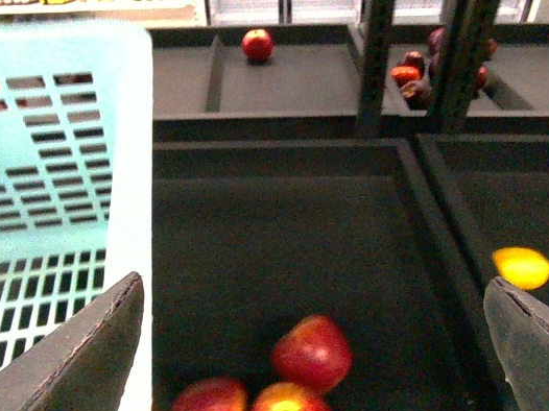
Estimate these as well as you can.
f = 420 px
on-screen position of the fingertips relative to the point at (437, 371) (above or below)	above
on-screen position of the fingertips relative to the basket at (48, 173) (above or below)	below
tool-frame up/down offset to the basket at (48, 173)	82 mm down
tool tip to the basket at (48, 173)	308 mm
